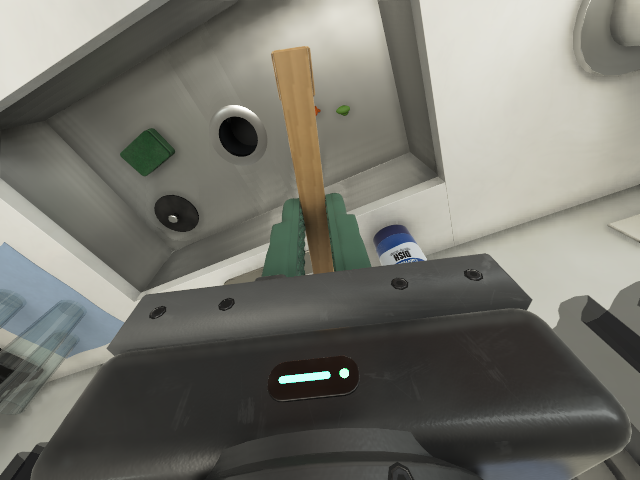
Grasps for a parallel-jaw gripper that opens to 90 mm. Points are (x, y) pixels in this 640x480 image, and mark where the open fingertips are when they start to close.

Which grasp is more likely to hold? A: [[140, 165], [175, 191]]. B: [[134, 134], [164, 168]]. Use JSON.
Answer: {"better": "B", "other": "finger_hits_object"}

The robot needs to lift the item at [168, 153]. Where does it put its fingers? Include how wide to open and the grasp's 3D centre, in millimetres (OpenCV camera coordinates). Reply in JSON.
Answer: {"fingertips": [[132, 134], [166, 167]], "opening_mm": 88, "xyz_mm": [-392, -204, 576]}

